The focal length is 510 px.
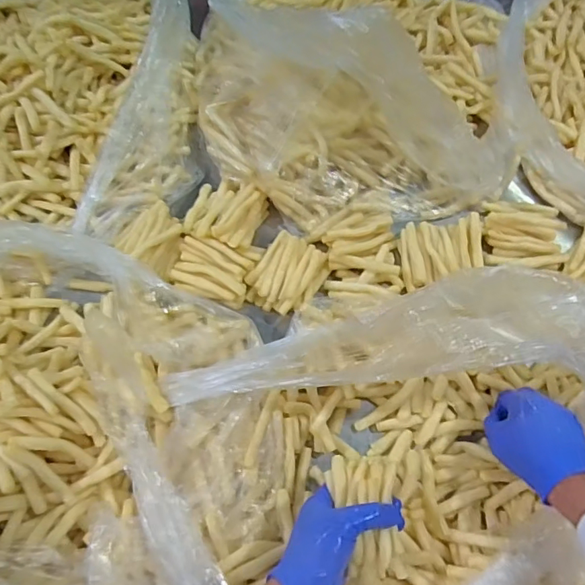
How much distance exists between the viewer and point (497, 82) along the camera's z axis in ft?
2.675

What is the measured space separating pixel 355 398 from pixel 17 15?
2.947 feet

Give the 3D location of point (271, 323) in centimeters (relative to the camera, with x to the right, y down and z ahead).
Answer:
(-2.9, 4.2, 69.8)

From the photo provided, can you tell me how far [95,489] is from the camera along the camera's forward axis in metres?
0.572

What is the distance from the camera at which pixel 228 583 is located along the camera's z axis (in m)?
0.517

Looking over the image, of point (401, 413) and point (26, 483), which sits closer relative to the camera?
point (26, 483)

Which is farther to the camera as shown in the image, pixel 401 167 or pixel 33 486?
pixel 401 167

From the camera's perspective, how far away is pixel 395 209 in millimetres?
733

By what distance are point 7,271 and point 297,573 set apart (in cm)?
53.2

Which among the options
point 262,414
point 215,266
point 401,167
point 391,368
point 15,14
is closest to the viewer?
point 391,368

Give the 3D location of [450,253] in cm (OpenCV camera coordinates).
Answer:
(22.2, -5.5, 71.0)

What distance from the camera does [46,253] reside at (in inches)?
26.21

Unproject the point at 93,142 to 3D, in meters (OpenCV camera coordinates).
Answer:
(-0.300, -0.226, 0.762)

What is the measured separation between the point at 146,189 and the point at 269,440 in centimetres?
41.0

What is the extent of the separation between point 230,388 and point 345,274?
0.258 m

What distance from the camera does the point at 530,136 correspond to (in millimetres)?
747

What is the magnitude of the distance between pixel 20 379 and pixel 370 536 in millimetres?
408

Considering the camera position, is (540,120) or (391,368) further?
(540,120)

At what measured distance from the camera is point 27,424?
54.4 centimetres

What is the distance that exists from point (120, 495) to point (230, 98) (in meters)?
0.580

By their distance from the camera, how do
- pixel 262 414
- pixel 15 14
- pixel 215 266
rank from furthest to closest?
pixel 15 14 → pixel 215 266 → pixel 262 414

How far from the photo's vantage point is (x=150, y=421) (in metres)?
0.587

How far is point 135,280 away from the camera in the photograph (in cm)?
64.9
